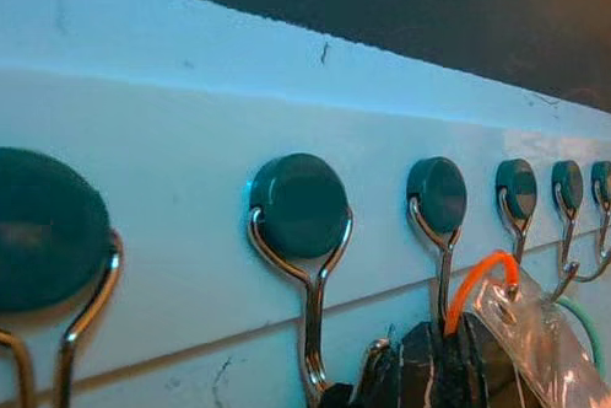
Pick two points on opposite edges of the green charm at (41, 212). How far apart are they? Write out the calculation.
Actual size ≈ 2.0 cm
Edge pixels: (41, 154), (41, 306)
Apparent size = 306 - 154 = 152 px
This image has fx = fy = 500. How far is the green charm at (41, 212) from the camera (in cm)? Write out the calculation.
Distance = focal length · actual size / apparent size = 500 · 2.0 / 152 = 6.6 cm
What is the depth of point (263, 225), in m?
0.089
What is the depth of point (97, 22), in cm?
7.6
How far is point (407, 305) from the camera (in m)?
0.110
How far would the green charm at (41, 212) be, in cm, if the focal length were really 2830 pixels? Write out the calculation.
Distance = focal length · actual size / apparent size = 2830 · 2.0 / 152 = 37.2 cm
